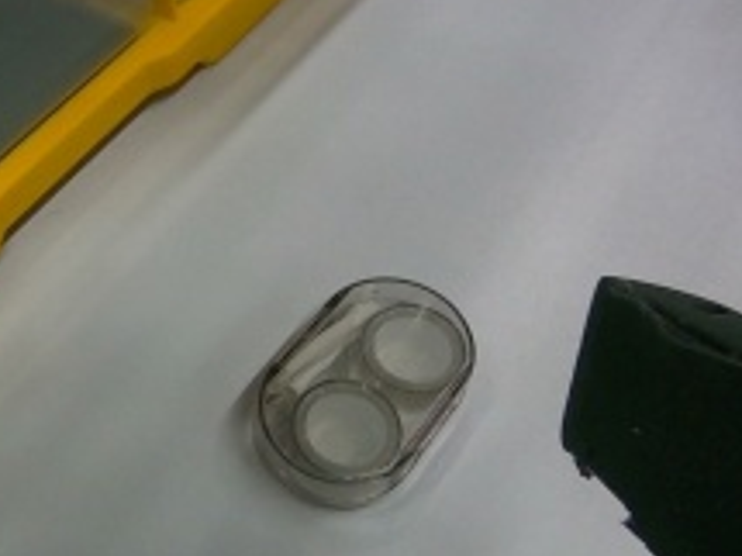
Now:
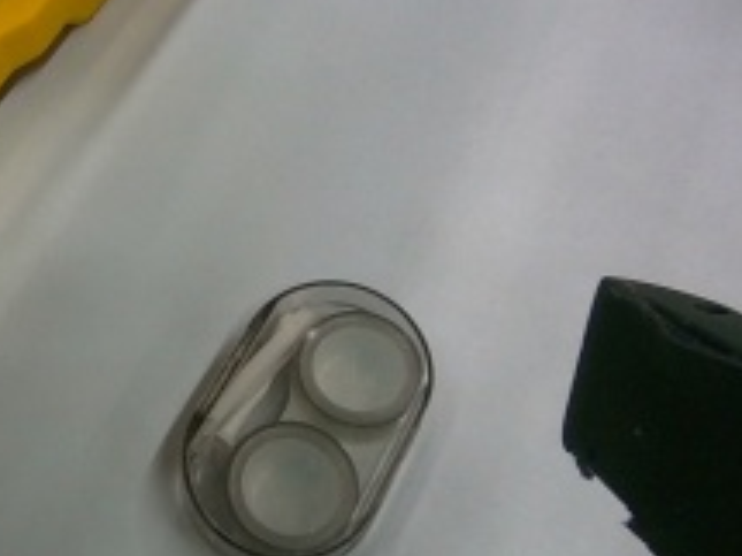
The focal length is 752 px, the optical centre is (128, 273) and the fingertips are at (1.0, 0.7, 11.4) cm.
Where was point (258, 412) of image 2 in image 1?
[325, 372]
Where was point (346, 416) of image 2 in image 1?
[398, 382]
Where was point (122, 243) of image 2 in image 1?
[224, 237]
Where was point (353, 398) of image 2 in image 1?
[406, 370]
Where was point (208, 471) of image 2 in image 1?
[279, 409]
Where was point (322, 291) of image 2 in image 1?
[389, 286]
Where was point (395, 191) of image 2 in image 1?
[461, 221]
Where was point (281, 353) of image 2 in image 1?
[349, 330]
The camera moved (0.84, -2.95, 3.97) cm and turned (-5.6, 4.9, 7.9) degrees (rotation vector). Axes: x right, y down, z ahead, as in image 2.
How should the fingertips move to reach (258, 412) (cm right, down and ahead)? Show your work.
Same point in image 1: (325, 372)
Lens distortion: small
Without the rotation = (325, 372) rotated by (5.6, -4.9, -7.9) degrees = (263, 274)
Disparity in y = 274 - 412 = -138 px
Pixels from centre = 274 - 273 = 1 px
Depth = (focal length · move down - pixels from centre · move ahead) / disparity = (752 · (-2.95) - 1 · 3.97) / (-138) = (-2218.4 - 3.97) / (-138) = -2222.37 / (-138) = 16.1 cm
Right of the camera = (x - centre x) · depth / focal length = (258 - 128) · 16.1 / 752 = 2.8 cm
Down from the camera = (y - centre y) · depth / focal length = (412 - 273) · 16.1 / 752 = 3.0 cm
From the fingertips = (right, down, depth) - fingertips = (2.8, 3.0, 16.1) - (1.0, 0.7, 11.4) = (1.8, 2.3, 4.7) cm
Between the fingers? no
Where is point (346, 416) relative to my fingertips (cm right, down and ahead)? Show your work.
Same point in image 1: (398, 382)
Lens distortion: small
Without the rotation = (398, 382) rotated by (5.6, -4.9, -7.9) degrees = (333, 274)
Disparity in y = 274 - 416 = -142 px
Pixels from centre = 274 - 273 = 1 px
Depth = (focal length · move down - pixels from centre · move ahead) / disparity = (752 · (-2.95) - 1 · 3.97) / (-142) = (-2218.4 - 3.97) / (-142) = -2222.37 / (-142) = 15.7 cm
Right of the camera = (x - centre x) · depth / focal length = (346 - 128) · 15.7 / 752 = 4.6 cm
Down from the camera = (y - centre y) · depth / focal length = (416 - 273) · 15.7 / 752 = 3.0 cm
From the fingertips = (right, down, depth) - fingertips = (4.6, 3.0, 15.7) - (1.0, 0.7, 11.4) = (3.6, 2.3, 4.3) cm
Between the fingers? no
